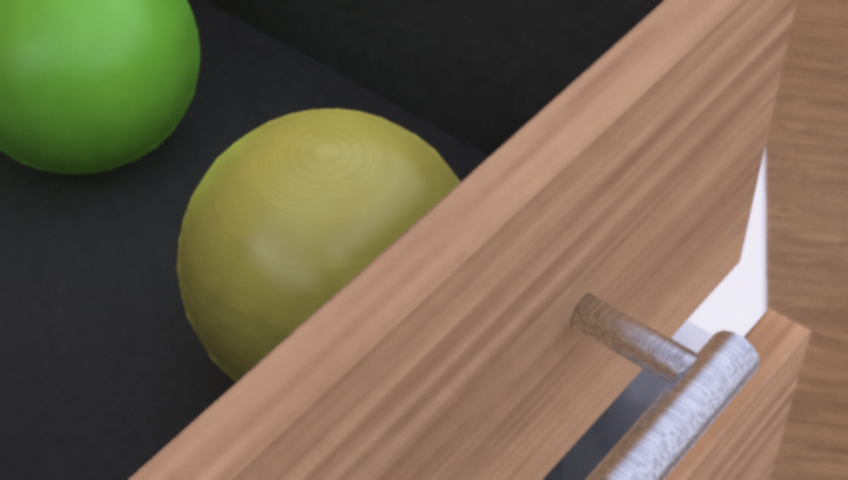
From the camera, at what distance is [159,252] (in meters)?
0.407

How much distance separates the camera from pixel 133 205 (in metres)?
0.418

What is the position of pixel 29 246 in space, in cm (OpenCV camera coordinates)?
(-9.8, 0.2, 40.8)

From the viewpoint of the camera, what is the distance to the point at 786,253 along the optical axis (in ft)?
6.514

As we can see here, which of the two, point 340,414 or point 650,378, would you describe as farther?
point 650,378

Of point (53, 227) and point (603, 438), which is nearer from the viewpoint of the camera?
point (53, 227)

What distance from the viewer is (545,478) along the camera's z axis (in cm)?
46.6

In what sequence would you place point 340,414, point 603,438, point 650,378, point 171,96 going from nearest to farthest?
point 340,414 < point 171,96 < point 650,378 < point 603,438

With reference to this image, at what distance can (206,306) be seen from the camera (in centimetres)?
33.9

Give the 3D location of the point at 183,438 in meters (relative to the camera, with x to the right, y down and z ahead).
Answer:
(-0.036, 0.030, 0.247)

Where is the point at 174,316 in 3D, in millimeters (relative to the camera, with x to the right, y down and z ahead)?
(-60, 18, 392)

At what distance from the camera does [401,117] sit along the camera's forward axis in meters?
0.441

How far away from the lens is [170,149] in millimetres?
432

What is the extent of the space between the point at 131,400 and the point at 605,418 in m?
0.151

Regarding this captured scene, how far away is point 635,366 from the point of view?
14.88 inches

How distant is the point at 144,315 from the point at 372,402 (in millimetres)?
136

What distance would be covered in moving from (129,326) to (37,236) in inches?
1.56

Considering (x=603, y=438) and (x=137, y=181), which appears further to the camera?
(x=603, y=438)

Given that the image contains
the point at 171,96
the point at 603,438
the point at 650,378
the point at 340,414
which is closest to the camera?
the point at 340,414

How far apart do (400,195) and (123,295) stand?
3.77 inches

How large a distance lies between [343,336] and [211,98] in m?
0.198

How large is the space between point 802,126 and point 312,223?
1891 millimetres

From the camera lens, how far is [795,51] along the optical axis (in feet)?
7.362
